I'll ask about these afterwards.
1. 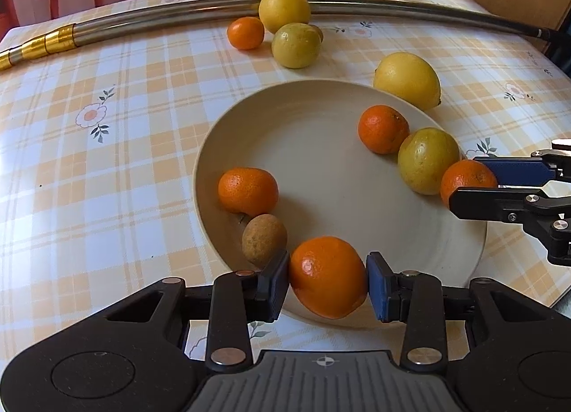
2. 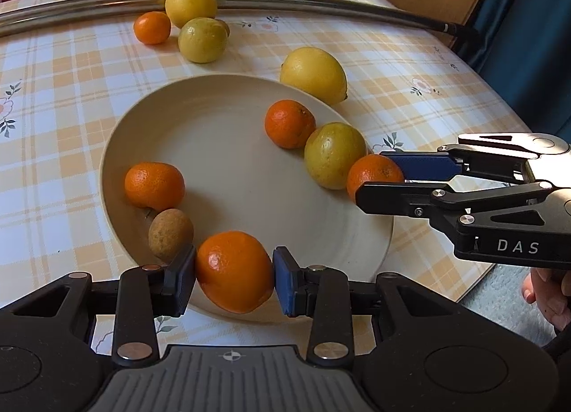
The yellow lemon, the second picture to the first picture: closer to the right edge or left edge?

Right edge

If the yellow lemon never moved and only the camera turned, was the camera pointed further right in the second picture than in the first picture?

Yes

